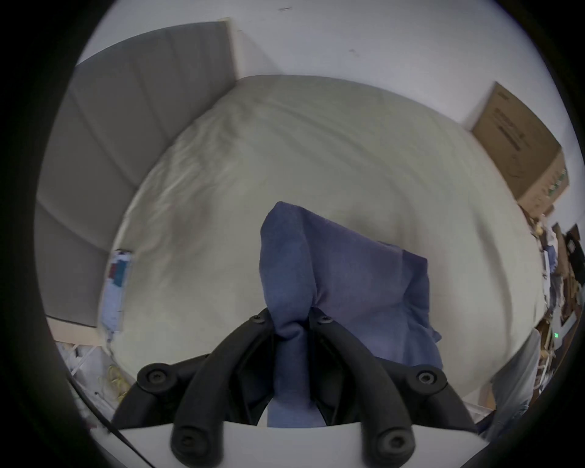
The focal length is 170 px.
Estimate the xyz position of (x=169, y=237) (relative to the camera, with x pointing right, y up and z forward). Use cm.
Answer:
(-20.5, -0.5, 23.9)

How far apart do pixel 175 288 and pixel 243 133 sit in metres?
0.36

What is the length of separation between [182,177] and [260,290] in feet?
0.92

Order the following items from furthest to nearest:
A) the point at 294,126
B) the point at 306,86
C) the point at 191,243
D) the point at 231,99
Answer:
the point at 306,86
the point at 231,99
the point at 294,126
the point at 191,243

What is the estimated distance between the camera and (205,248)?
0.23 meters

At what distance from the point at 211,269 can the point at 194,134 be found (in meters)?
0.39

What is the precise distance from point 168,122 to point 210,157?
7.91 inches

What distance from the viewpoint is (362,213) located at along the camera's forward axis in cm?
25.9

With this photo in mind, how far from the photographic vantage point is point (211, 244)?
9.30 inches

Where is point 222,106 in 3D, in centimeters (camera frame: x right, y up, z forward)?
(-24.1, 44.1, 45.4)

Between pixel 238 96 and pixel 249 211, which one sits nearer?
pixel 249 211

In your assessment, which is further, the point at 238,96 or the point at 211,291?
the point at 238,96

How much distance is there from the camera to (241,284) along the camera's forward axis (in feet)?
0.70

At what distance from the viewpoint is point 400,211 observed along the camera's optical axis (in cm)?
26.3

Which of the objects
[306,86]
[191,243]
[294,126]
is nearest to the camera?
[191,243]

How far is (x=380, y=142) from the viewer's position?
350mm

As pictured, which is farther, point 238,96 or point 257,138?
point 238,96

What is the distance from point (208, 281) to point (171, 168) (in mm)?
286

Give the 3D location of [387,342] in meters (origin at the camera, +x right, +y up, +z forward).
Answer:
(0.120, -0.138, 0.170)

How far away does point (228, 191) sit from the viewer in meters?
0.28

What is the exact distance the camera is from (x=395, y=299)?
18.8cm

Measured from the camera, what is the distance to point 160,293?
0.20 metres

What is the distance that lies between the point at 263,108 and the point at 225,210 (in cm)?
37.4
